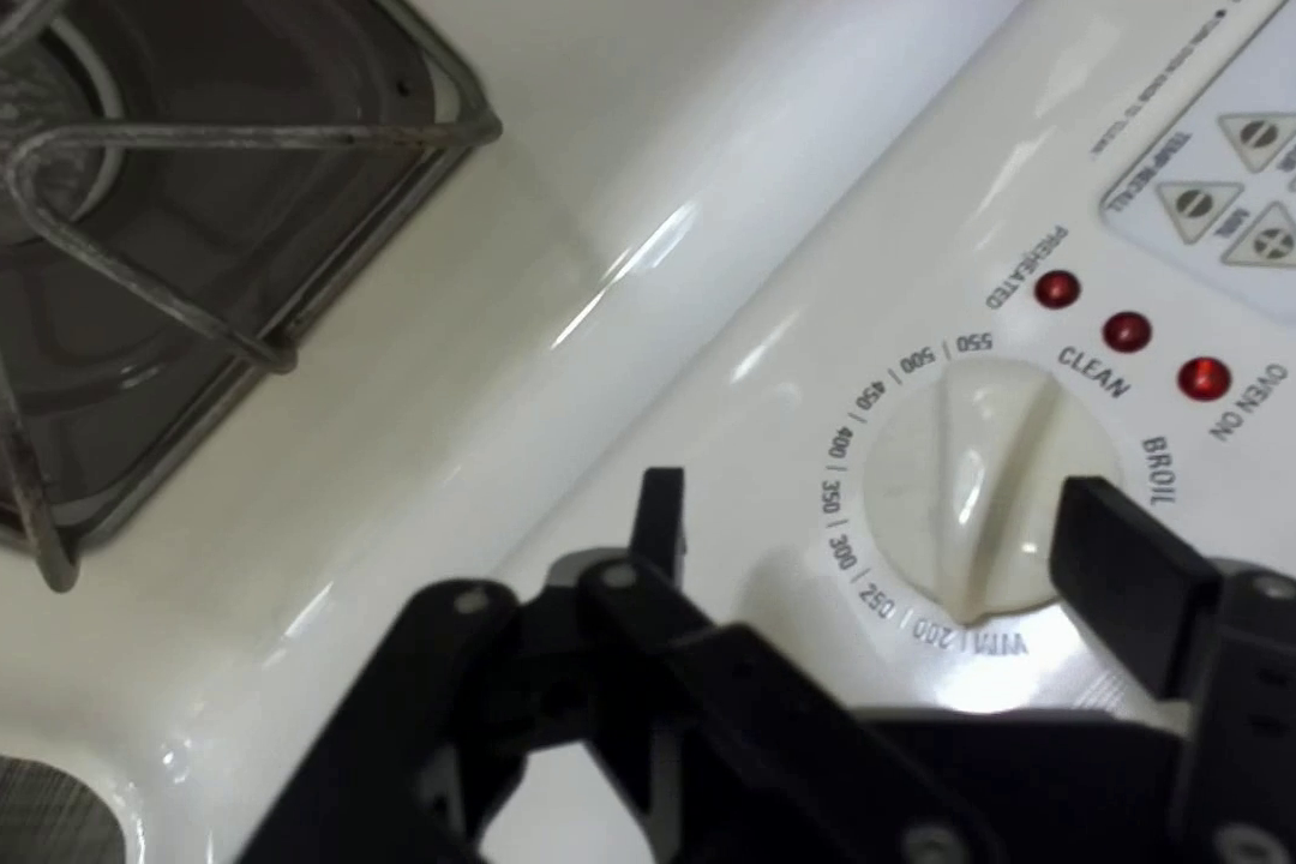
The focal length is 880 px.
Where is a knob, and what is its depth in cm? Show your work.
Location: (900, 480)
Endpoints: (903, 581), (1072, 395)
Apparent size = sqrt((1072 - 903)^2 + (581 - 395)^2) = 251 px
Actual size ≈ 5.3 cm
Distance from the camera = focal length * actual size / apparent size = 880 * 5.3 / 251 = 18.6 cm
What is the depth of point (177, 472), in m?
0.320
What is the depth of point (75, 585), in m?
0.319
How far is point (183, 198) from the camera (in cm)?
28.3
